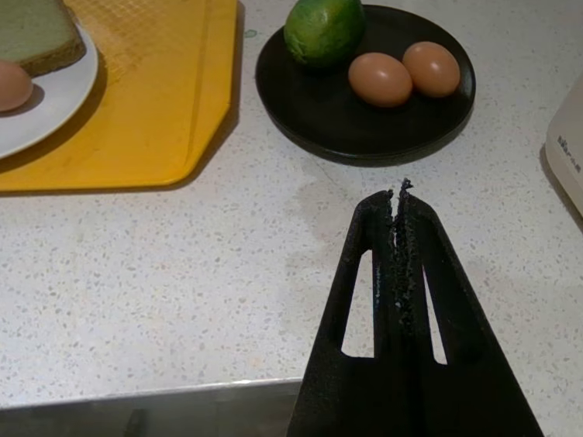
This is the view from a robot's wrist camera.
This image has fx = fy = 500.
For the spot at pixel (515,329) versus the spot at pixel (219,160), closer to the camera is the spot at pixel (515,329).
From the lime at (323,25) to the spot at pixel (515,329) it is 29.5 cm.
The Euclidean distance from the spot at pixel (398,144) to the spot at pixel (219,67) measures 17.4 cm.
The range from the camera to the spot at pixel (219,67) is 45.8 cm.
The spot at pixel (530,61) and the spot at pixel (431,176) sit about 18.9 cm from each other.
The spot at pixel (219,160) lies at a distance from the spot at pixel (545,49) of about 35.4 cm.
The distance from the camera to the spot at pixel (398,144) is 42.2 cm.
